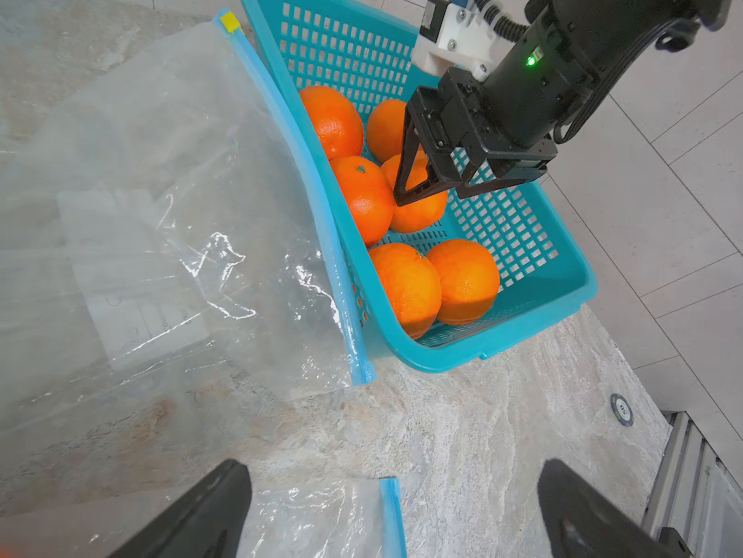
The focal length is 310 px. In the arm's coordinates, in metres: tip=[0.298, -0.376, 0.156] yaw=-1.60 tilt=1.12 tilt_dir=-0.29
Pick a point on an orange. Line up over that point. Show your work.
Orange: at (419, 214)
Spot straight below the gripper: (295, 488)
Error right in the image ≈ 0.067 m
Error up in the image ≈ 0.207 m
Image right, in the arm's axes = (cos(yaw), sin(yaw)) = (cos(-1.60), sin(-1.60)) = (-0.029, -1.000)
Image up, in the arm's axes = (-sin(yaw), cos(yaw)) = (1.000, -0.029)
Move = error right × image right + error up × image up = 0.067 × (-0.029, -1.000) + 0.207 × (1.000, -0.029) = (0.205, -0.073) m
New position = tip + move = (0.298, -0.376) + (0.205, -0.073) = (0.503, -0.449) m
Length of the move = √(0.205² + (-0.073)²) = 0.218 m
Lined up before the move (within 0.02 m)? 0.218 ≥ 0.02, so no
